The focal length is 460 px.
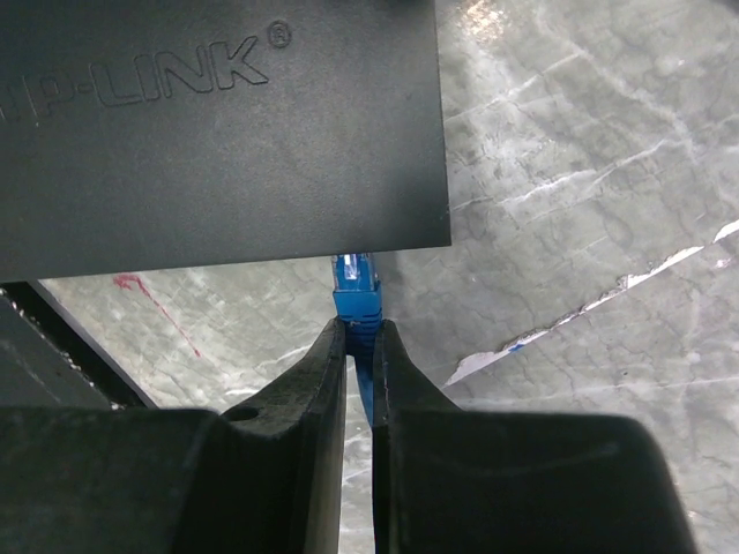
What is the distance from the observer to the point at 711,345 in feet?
0.462

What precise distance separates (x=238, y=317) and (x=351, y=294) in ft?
0.164

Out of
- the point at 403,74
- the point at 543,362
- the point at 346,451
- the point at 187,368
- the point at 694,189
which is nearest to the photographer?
the point at 346,451

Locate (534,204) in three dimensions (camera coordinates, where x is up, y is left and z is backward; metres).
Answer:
(0.021, -0.046, -0.133)

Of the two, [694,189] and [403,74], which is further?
[694,189]

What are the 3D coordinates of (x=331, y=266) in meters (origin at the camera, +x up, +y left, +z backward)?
(0.003, 0.014, -0.134)

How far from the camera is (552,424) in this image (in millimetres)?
33

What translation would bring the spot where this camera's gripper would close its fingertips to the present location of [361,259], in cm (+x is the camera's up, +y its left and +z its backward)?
(2.3, -0.1, 1.9)

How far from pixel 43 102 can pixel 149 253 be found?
0.046m

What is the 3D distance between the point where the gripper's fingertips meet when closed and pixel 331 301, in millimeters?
14

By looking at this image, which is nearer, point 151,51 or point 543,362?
point 151,51

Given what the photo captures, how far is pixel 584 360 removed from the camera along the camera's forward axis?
0.148m

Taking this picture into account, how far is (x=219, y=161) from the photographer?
11.6cm

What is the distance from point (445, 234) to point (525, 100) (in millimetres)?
45

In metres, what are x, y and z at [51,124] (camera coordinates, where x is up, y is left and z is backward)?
(0.040, 0.086, -0.118)

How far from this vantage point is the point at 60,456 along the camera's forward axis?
32 mm

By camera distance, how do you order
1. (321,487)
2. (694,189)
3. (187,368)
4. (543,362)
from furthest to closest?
1. (187,368)
2. (543,362)
3. (694,189)
4. (321,487)

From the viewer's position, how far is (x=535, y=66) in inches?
4.76

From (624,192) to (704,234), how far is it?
0.027 meters

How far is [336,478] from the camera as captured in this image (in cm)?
8.7

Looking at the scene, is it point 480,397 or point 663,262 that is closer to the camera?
point 663,262

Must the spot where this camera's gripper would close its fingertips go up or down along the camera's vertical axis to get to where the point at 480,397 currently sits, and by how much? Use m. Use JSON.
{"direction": "down", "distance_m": 0.024}

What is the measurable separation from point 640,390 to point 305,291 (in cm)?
11.6

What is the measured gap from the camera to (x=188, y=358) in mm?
169

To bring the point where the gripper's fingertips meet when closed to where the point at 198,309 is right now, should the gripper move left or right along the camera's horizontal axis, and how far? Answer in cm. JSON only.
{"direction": "left", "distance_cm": 5.9}

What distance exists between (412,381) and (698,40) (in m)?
0.112

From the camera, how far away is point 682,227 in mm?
130
